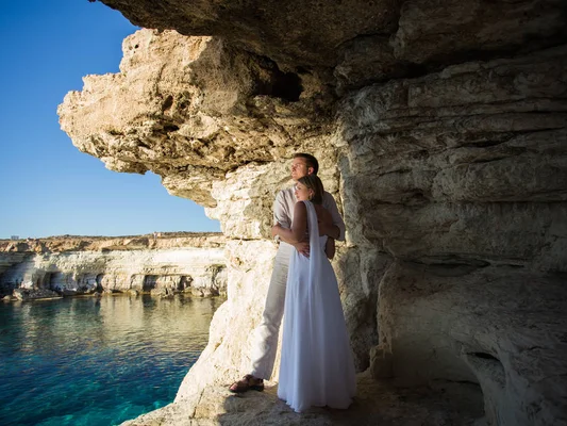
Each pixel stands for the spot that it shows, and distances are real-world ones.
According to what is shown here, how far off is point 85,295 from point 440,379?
38984 millimetres

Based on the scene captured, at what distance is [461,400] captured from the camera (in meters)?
2.85

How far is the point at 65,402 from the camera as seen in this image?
31.4 feet

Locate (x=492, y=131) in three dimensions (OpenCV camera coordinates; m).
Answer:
(1.78, -0.70, 2.96)

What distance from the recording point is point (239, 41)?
136 inches

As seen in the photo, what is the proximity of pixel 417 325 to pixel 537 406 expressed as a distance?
1.59 metres

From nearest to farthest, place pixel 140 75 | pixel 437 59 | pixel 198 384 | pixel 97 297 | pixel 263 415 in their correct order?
pixel 263 415
pixel 437 59
pixel 140 75
pixel 198 384
pixel 97 297

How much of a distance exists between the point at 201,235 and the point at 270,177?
30.4m

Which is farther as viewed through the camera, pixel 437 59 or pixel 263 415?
pixel 437 59

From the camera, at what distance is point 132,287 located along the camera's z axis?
1389 inches

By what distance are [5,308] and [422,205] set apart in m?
34.3

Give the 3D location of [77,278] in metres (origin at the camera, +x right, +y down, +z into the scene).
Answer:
(-20.66, 6.55, 34.91)

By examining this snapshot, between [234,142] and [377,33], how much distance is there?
9.65 ft

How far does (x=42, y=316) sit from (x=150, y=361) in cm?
1577

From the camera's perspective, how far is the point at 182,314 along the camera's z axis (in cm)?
2431

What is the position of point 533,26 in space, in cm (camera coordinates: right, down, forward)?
(188, -140, 260)

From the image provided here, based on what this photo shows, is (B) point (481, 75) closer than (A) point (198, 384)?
Yes

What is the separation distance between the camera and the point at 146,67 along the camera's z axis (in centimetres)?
531

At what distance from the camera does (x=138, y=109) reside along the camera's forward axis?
550 cm

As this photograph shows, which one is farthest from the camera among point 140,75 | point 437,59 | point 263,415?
point 140,75

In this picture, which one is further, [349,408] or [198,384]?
[198,384]

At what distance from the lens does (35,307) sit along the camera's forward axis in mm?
28251

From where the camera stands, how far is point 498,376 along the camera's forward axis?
89.2 inches
